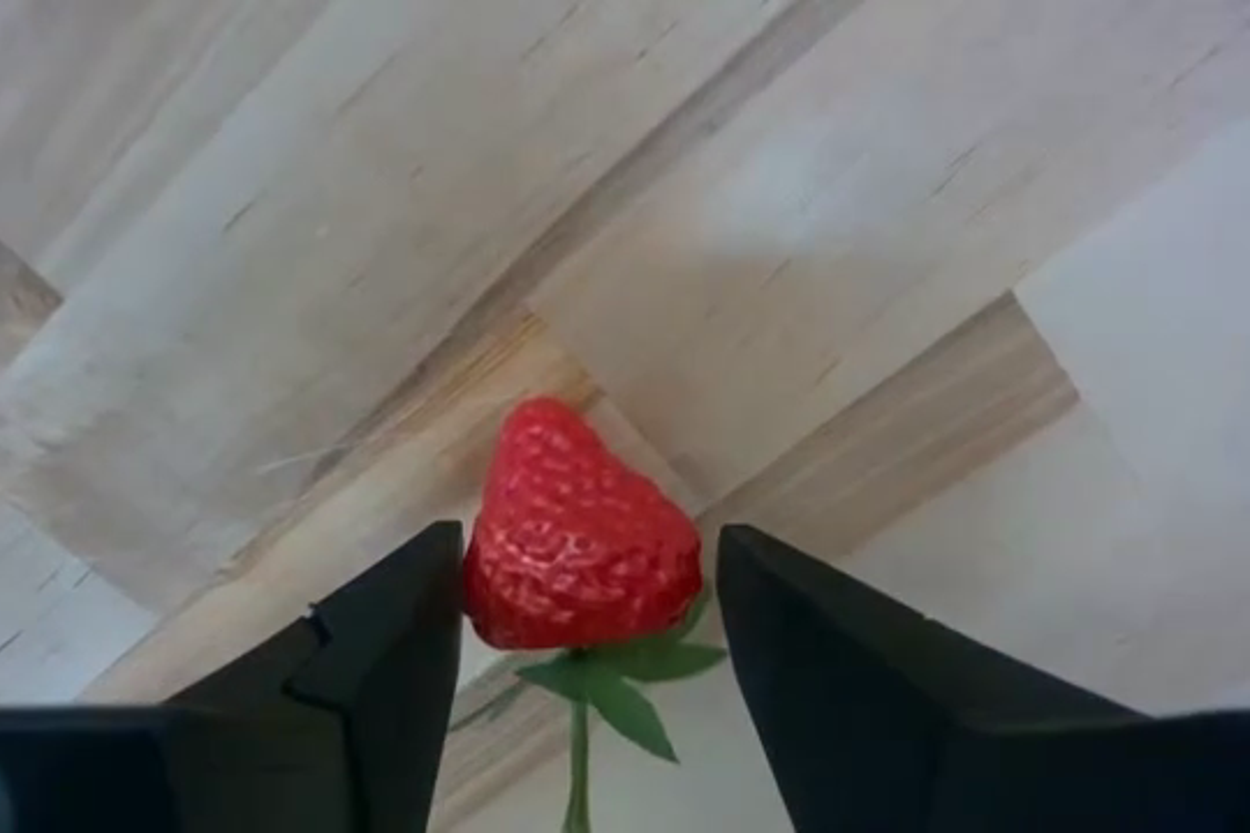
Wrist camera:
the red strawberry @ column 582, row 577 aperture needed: 3.0 cm.
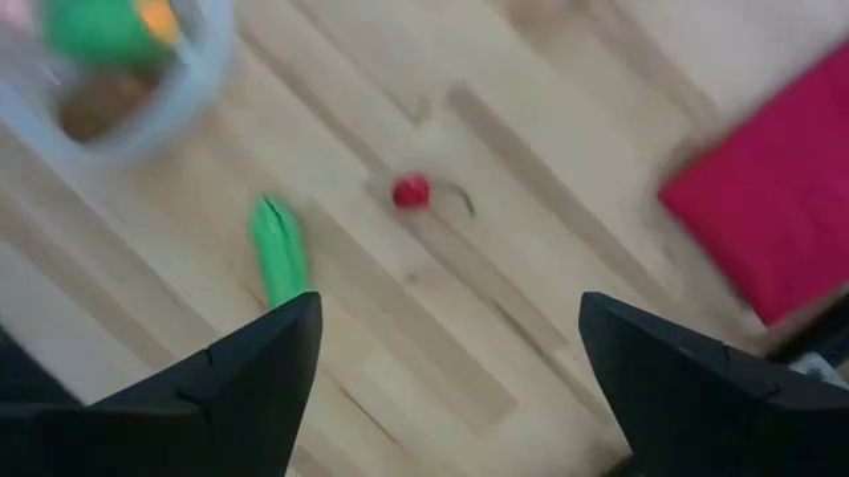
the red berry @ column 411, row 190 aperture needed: 2.5 cm.
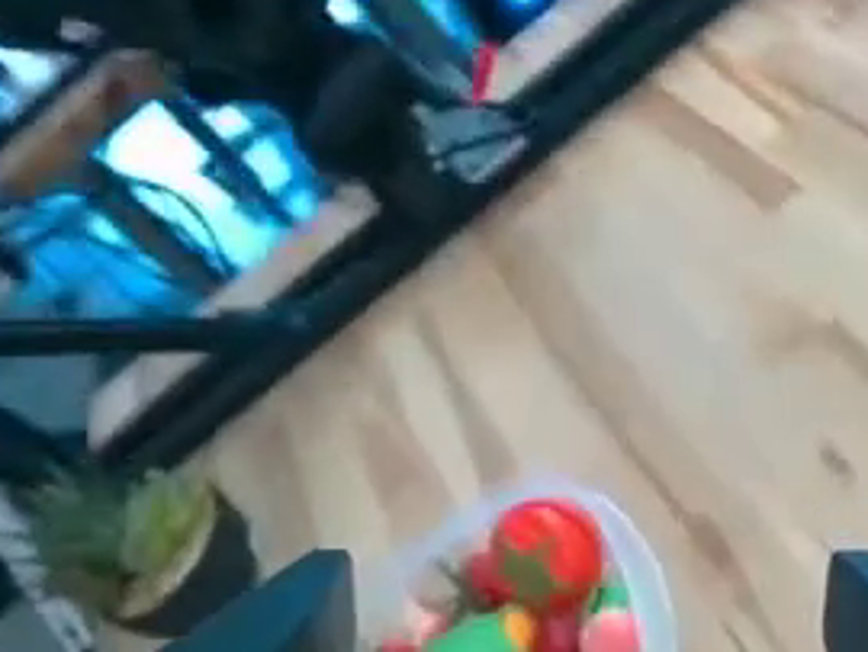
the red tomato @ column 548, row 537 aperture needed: 4.7 cm.
